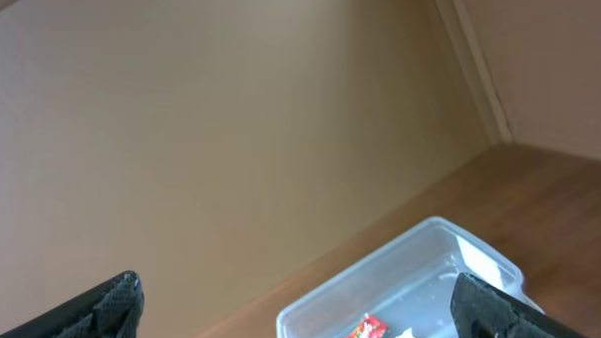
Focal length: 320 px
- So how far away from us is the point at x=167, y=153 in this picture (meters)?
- 0.652 meters
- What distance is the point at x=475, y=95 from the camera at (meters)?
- 0.711 meters
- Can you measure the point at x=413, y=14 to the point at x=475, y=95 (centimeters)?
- 22.3 centimeters
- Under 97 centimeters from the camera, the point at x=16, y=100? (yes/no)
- Yes
